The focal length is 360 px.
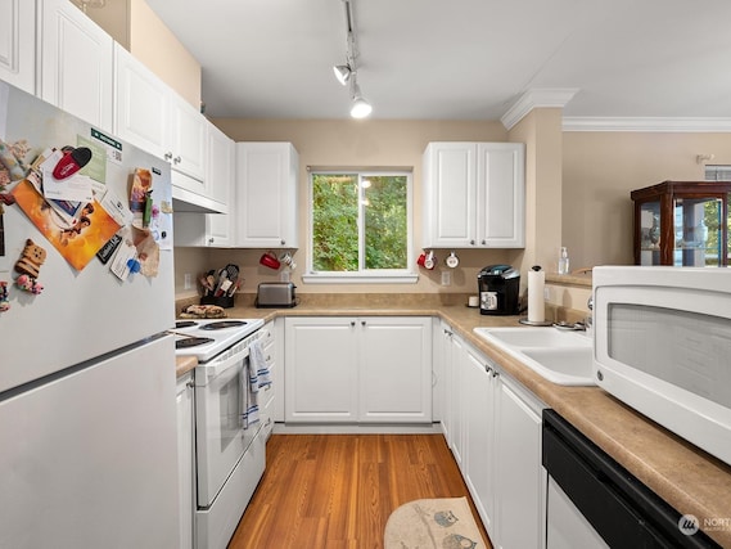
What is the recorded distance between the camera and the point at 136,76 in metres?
1.57

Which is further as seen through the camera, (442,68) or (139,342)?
(442,68)

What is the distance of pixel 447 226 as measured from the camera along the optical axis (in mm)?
2914

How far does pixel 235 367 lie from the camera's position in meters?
1.73

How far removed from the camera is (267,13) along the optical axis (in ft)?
5.95

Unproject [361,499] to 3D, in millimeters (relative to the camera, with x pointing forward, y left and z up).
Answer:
(2011, 21, -1244)

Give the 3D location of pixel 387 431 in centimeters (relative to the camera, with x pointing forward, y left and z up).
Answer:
(279, -17, -120)

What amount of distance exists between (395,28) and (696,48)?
1.78m

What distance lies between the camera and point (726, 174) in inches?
129

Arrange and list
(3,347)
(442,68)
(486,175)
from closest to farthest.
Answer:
(3,347) < (442,68) < (486,175)

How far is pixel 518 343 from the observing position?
6.64ft

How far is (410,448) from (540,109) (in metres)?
2.65

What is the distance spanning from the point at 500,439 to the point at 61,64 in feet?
6.63

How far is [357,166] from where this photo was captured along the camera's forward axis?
127 inches

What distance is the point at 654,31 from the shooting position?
195cm

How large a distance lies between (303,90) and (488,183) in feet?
5.14

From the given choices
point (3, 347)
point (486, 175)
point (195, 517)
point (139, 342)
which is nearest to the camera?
point (3, 347)

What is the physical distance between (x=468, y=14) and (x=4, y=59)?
1858 mm

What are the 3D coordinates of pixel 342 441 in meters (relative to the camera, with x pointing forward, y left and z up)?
(2.68, 0.17, -1.23)

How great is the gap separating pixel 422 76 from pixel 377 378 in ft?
7.08

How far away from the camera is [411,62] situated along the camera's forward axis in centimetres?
226

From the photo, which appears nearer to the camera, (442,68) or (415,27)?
(415,27)
